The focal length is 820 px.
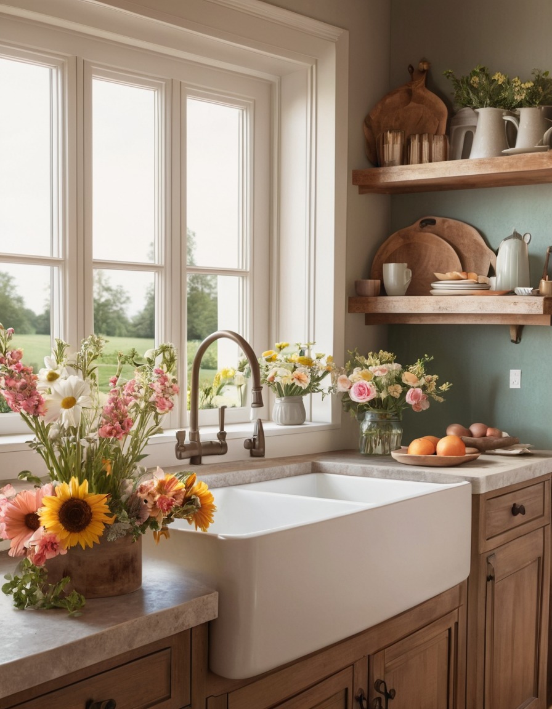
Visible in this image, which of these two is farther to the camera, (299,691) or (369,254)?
(369,254)

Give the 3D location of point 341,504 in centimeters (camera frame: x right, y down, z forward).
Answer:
(18, 41, 222)

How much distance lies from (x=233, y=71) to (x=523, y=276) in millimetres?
1303

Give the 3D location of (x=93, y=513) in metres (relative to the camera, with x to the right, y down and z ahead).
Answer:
(-0.31, 0.27, 1.40)

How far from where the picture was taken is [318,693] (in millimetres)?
1804

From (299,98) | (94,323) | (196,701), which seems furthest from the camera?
(299,98)

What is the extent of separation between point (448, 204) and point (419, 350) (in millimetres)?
599

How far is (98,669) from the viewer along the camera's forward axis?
1338 millimetres

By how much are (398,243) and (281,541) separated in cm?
191

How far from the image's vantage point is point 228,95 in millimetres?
3037

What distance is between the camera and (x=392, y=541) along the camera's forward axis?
1.96 meters

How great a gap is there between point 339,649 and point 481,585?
77cm

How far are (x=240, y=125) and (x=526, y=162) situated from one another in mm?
1059

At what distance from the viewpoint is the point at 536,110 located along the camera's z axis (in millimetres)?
2881

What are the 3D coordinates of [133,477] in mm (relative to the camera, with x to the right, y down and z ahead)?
(-269, 232, 1545)

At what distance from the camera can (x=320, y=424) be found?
306 cm

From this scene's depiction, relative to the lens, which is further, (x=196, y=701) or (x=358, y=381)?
(x=358, y=381)

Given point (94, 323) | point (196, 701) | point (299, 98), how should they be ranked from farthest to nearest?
point (299, 98)
point (94, 323)
point (196, 701)

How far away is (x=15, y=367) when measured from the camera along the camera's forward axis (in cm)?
141

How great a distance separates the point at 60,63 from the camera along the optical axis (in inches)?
99.7

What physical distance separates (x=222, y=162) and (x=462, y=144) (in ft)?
3.05

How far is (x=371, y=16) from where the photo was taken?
3254 mm

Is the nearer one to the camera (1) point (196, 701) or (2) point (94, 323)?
(1) point (196, 701)
